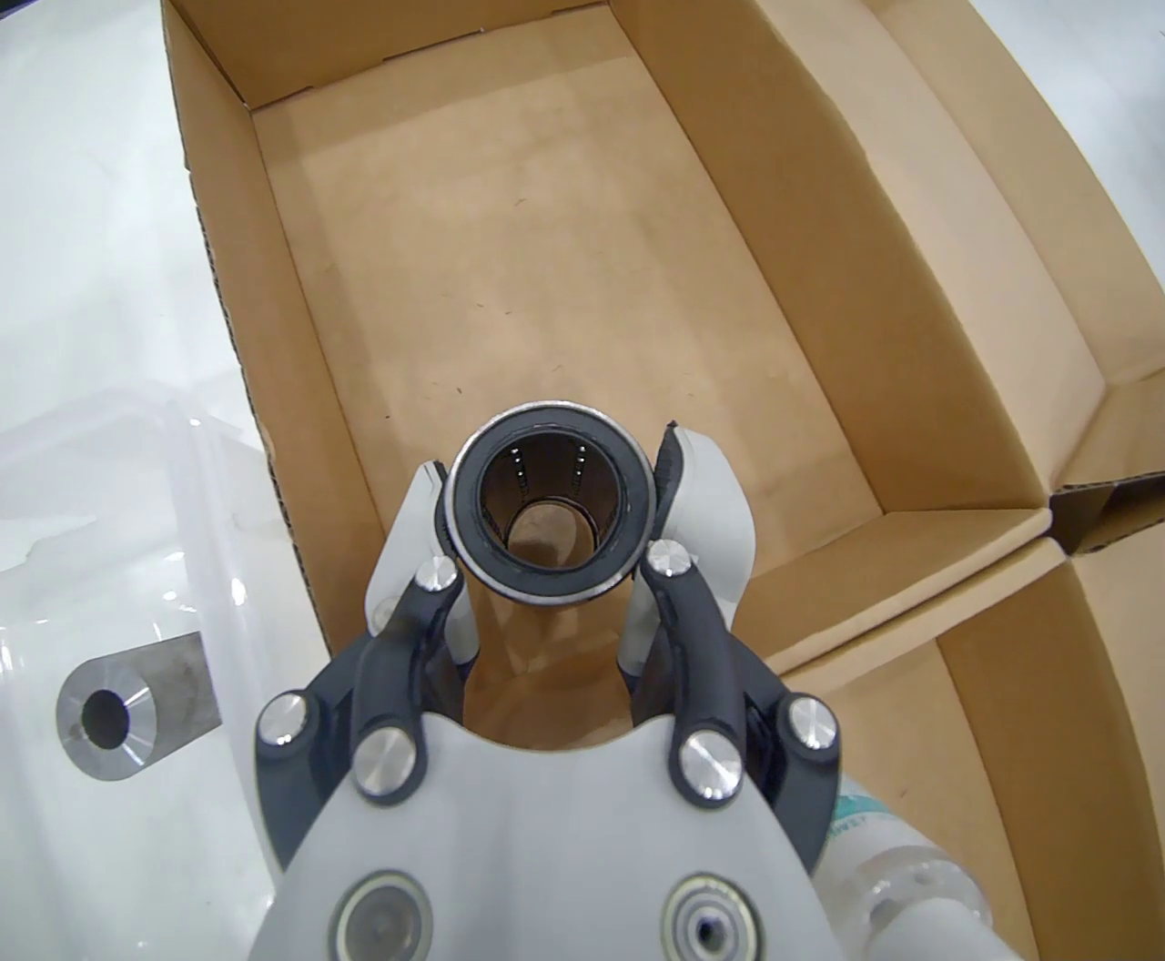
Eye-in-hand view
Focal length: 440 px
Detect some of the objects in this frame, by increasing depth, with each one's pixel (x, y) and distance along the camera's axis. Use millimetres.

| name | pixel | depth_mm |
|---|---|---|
| metal tube | [118, 713] | 124 |
| brown cardboard box | [422, 222] | 201 |

